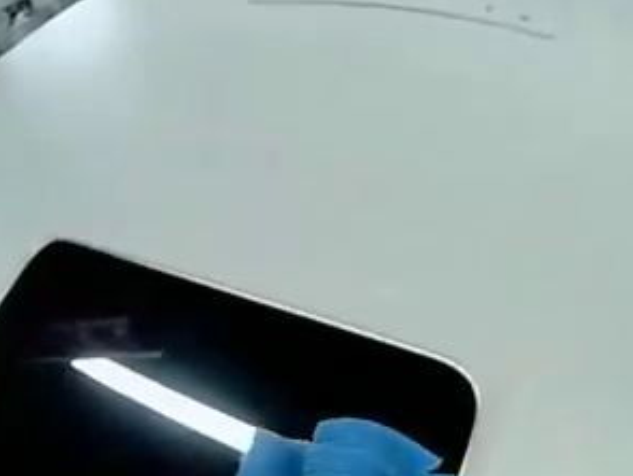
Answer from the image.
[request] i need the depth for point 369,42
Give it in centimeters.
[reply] 33cm.
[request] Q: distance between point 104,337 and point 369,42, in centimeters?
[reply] 28cm.
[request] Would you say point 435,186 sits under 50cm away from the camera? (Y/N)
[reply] Y.
